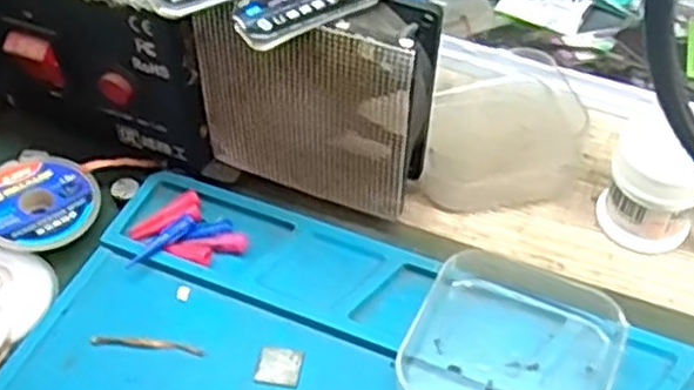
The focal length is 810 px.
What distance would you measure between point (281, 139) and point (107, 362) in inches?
3.87

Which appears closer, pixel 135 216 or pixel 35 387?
pixel 35 387

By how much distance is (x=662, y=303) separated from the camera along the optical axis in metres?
0.291

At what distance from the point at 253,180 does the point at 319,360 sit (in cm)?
8.3

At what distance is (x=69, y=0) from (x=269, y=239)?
0.359ft

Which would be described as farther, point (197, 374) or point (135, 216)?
point (135, 216)

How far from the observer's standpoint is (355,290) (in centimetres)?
28.7

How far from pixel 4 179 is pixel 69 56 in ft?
0.180

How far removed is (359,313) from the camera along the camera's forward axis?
0.282 metres

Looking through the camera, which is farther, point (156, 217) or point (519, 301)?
point (156, 217)

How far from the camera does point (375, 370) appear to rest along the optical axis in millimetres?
268

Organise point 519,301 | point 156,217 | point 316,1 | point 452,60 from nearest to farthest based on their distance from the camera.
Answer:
1. point 316,1
2. point 519,301
3. point 156,217
4. point 452,60

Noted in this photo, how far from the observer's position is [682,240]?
30.5cm

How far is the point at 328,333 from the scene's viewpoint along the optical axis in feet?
0.918

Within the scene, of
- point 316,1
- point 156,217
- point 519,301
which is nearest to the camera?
point 316,1

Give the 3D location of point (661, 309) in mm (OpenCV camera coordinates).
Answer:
(112, 41, 288)

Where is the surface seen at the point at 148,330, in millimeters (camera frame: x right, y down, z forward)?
(-69, 47, 279)

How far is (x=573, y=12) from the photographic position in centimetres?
38.9

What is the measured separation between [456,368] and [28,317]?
0.150 m

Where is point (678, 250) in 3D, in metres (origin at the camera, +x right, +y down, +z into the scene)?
(0.125, 0.021, 0.305)

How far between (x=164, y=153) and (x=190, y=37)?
0.063 meters

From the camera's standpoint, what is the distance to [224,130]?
0.305 m

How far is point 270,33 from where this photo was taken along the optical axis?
243 millimetres
